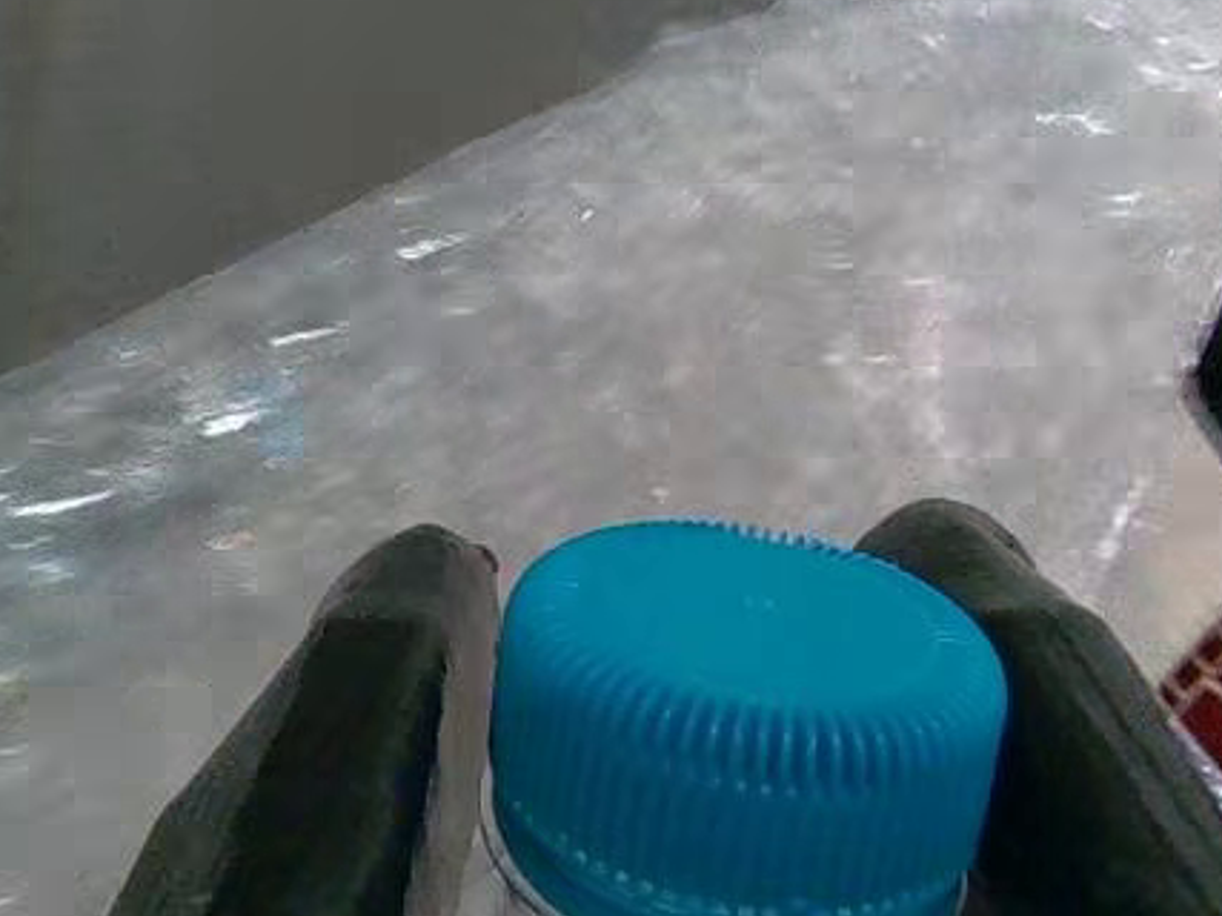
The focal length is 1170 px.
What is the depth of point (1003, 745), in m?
0.071
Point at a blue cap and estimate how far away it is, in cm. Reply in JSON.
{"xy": [745, 725], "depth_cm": 6.4}
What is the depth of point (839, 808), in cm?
6.3
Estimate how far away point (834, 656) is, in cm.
7.0
